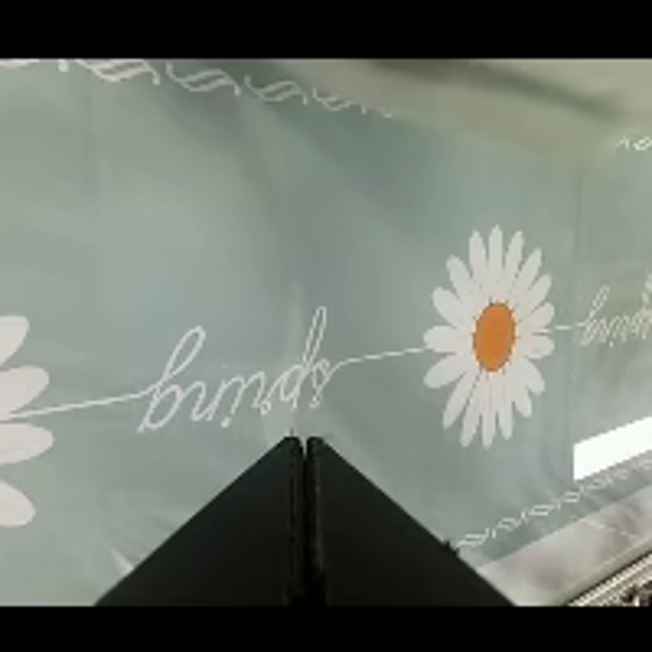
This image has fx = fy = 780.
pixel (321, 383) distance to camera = 34 centimeters
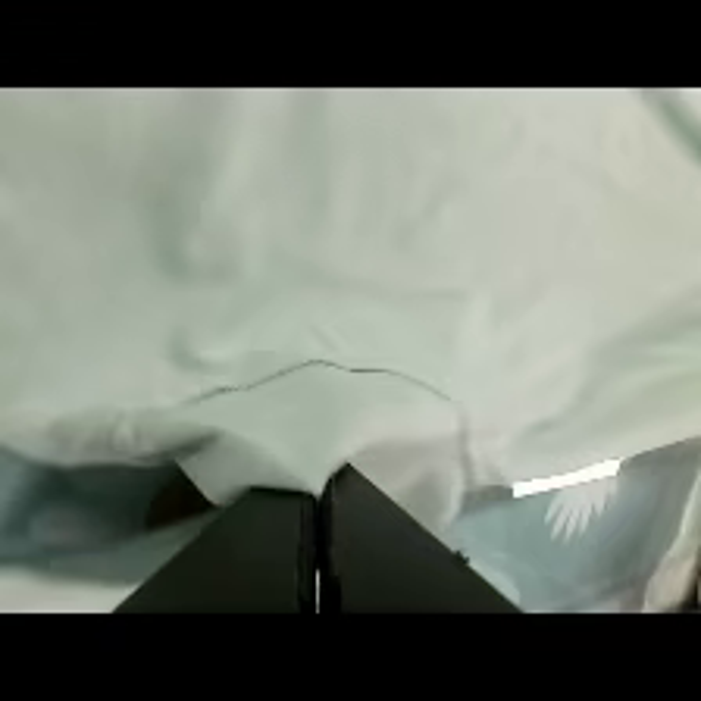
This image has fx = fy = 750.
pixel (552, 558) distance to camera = 49 centimeters
